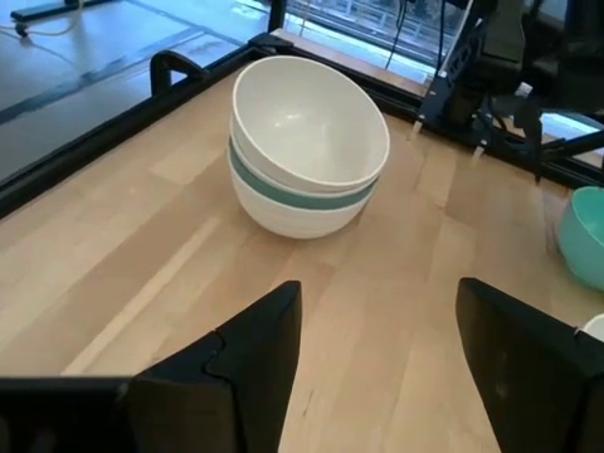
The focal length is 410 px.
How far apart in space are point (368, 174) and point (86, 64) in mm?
2469

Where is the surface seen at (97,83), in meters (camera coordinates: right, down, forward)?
(-1.075, -0.755, 2.237)

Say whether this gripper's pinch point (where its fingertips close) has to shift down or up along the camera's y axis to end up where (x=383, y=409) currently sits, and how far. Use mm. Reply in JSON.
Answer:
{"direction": "down", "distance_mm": 125}

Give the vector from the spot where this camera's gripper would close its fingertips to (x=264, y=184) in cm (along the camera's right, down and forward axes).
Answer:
(-5.0, -5.5, 23.7)

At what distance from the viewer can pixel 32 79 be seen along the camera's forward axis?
2145mm

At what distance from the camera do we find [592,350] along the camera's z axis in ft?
0.209

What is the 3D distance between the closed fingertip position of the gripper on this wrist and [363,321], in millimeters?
276

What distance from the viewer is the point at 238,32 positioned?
121.86 inches

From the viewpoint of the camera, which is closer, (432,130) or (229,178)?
(229,178)

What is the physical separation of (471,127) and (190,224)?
481 mm

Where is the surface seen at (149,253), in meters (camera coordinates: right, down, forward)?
(-0.138, 0.025, 0.383)

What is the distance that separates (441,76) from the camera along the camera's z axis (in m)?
0.750

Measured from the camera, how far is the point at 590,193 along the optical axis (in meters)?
0.483

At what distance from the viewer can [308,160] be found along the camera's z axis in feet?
1.408

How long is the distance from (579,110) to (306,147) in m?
0.273

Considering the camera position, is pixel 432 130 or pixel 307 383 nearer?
pixel 307 383

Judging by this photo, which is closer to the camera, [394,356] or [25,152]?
[394,356]

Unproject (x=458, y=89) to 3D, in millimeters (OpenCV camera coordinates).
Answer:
(245, -213, 617)

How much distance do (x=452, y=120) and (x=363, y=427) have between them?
1.688 ft

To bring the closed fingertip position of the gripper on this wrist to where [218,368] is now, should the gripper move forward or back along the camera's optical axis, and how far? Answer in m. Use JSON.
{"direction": "back", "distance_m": 0.046}

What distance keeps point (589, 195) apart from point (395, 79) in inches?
16.48

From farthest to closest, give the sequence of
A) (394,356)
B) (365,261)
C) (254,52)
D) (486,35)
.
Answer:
(254,52)
(486,35)
(365,261)
(394,356)

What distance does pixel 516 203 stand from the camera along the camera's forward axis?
56.5 cm

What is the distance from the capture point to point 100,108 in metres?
2.080

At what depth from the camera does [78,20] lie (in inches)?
105.18

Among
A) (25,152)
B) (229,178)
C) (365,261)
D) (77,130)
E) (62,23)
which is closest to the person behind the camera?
(365,261)

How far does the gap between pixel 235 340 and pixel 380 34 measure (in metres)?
3.300
